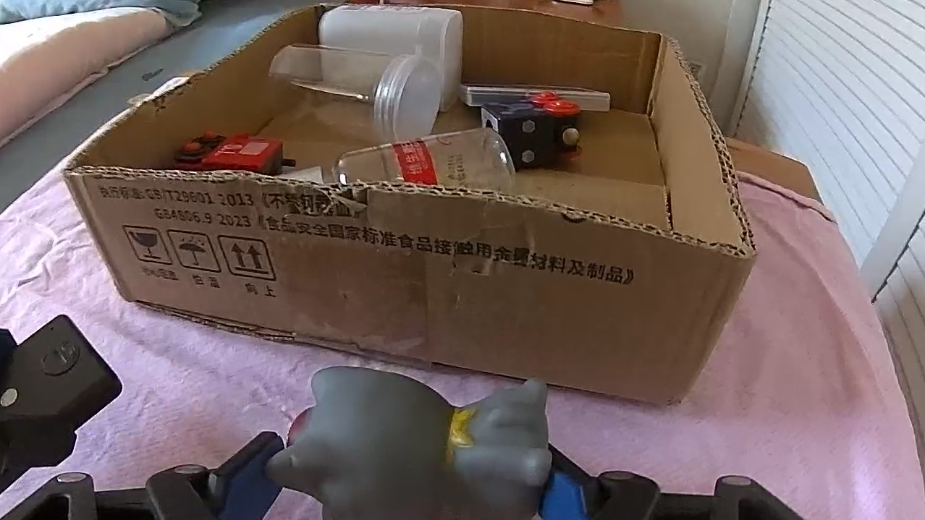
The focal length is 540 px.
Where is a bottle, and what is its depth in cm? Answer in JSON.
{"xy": [457, 159], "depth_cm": 19.8}
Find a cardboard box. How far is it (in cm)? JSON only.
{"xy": [606, 280], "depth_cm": 14.8}
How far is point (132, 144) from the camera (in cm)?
21.2
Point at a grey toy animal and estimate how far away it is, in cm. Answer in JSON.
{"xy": [381, 450], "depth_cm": 12.2}
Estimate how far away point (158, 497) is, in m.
0.081
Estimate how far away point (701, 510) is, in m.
0.081
